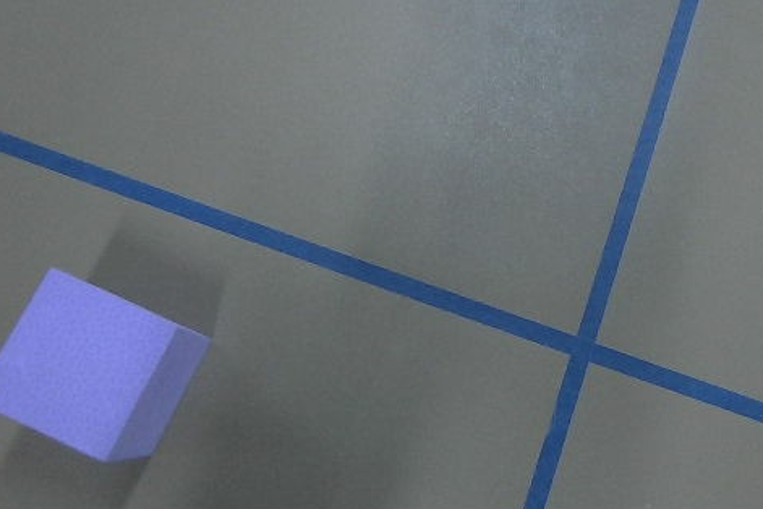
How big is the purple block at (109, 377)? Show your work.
True size: about 8.1 cm
Endpoints: (14, 330), (174, 410)
Size in the image = sqrt((174 - 14)^2 + (410 - 330)^2) = 179 px
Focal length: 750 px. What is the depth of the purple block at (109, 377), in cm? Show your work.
Depth = focal length * true size / size in the image = 750 * 8.1 / 179 = 33.9 cm
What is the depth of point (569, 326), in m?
0.39
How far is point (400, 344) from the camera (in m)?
0.38
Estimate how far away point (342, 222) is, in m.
0.39
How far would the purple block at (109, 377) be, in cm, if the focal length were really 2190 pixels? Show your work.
Depth = focal length * true size / size in the image = 2190 * 8.1 / 179 = 99.1 cm
